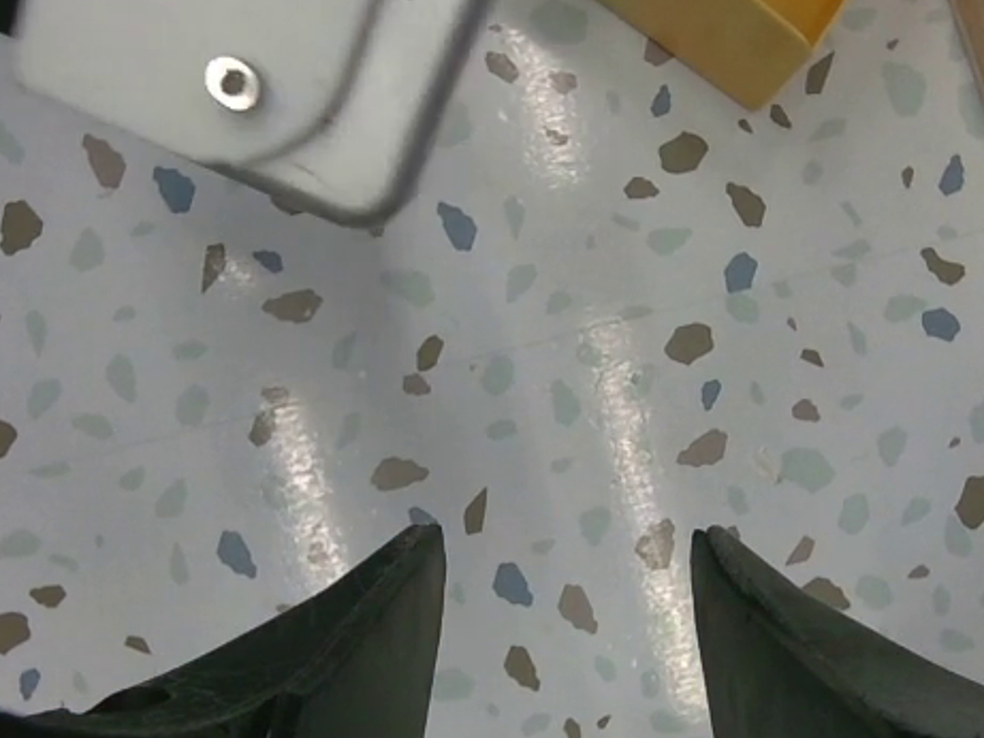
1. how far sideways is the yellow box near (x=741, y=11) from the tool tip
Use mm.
right 53 millimetres
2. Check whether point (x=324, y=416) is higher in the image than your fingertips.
yes
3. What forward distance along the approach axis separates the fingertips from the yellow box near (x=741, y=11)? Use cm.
18.5 centimetres
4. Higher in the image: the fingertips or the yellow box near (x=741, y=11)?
the yellow box near (x=741, y=11)
